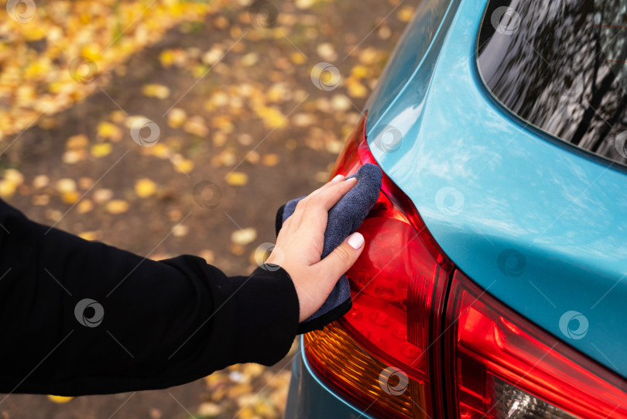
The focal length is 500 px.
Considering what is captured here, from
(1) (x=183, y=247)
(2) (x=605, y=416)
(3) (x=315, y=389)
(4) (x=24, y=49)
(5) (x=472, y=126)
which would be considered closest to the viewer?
(2) (x=605, y=416)

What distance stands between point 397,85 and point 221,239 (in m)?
2.08

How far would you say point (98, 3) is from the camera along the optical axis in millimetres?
4891

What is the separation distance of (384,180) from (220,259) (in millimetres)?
2179

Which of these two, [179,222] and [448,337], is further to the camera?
[179,222]

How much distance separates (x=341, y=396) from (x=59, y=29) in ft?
15.3

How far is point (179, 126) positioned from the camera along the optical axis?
3.85 meters

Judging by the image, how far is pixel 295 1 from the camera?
5.01m

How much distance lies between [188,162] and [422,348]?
2.88 meters

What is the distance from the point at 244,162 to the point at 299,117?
0.62 m

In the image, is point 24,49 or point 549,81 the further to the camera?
point 24,49

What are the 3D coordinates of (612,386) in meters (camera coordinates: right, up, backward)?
(0.53, -0.32, -0.89)

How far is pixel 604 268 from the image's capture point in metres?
0.89

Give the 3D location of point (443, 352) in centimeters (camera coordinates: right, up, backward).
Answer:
(27, -29, -103)

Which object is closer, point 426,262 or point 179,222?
point 426,262

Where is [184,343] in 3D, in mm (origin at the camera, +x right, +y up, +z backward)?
(-270, -280, -1041)

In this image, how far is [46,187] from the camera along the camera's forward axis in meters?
3.52

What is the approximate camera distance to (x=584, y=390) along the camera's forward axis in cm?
90

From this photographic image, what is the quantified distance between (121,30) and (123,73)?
630mm

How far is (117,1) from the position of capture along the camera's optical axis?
16.2 ft

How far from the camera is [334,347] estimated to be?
1228mm

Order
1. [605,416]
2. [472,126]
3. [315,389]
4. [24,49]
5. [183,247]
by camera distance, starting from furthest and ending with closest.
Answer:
[24,49]
[183,247]
[315,389]
[472,126]
[605,416]

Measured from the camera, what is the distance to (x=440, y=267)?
3.34 feet
